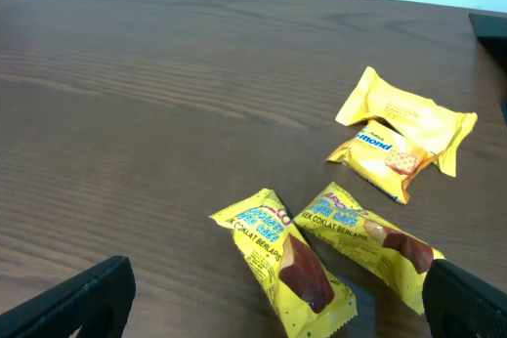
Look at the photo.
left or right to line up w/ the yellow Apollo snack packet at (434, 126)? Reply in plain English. Should be right.
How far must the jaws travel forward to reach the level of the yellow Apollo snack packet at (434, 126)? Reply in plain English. Roughly 0.194 metres ahead of the tips.
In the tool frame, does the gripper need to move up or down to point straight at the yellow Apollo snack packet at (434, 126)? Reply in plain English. Move the gripper down.
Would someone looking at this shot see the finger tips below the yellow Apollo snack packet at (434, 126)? Yes.
